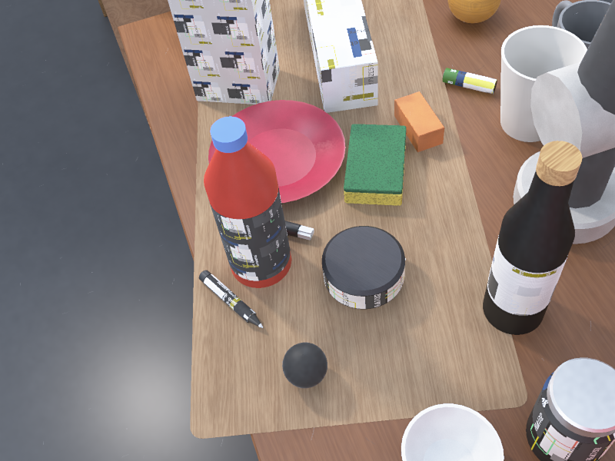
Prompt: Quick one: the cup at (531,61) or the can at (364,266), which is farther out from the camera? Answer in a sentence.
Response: Of the can at (364,266) and the cup at (531,61), the more distant from the viewpoint is the cup.

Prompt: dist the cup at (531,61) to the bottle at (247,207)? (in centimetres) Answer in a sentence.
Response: The estimated distance from the bottle at (247,207) to the cup at (531,61) is 40.5 cm.

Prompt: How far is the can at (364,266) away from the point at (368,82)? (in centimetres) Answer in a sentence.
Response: A string stretched from the can at (364,266) to the point at (368,82) would measure 25.9 cm.

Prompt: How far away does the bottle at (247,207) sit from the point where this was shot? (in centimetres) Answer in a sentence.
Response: From the viewpoint of this photo, the bottle at (247,207) is 63.8 cm away.

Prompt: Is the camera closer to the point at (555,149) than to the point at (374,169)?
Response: yes

